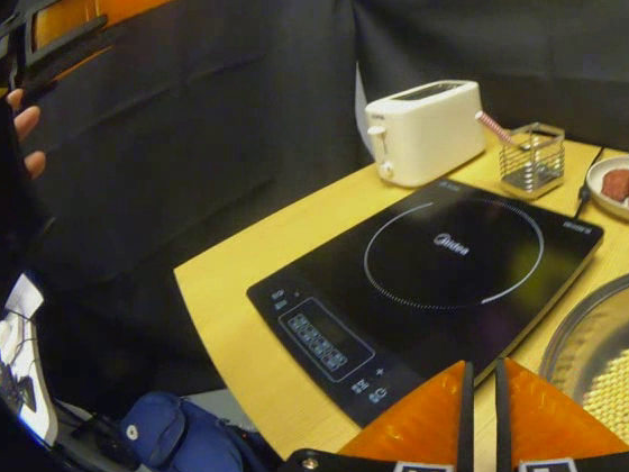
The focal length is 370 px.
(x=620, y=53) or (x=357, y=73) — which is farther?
(x=357, y=73)

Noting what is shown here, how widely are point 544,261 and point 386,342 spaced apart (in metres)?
0.18

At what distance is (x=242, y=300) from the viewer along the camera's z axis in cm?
45.7

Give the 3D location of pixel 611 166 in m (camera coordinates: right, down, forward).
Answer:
(0.481, -0.133, 0.435)

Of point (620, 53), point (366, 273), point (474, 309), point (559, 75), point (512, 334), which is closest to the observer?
point (512, 334)

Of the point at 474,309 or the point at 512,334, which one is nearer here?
the point at 512,334

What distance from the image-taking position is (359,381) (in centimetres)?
25.3

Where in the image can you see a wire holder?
(532, 157)

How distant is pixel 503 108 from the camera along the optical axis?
733 millimetres

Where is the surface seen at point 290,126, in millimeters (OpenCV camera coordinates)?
(-103, -400, 1167)

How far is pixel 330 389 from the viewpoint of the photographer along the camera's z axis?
0.25 meters

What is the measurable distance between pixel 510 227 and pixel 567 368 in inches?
7.87

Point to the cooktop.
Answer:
(429, 274)

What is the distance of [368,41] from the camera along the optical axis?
3.248ft

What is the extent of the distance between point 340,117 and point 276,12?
1.665 ft

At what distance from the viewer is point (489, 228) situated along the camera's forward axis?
36.0cm

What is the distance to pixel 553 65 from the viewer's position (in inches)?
21.92

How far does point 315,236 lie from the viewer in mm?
535

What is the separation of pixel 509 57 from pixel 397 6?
42.1cm
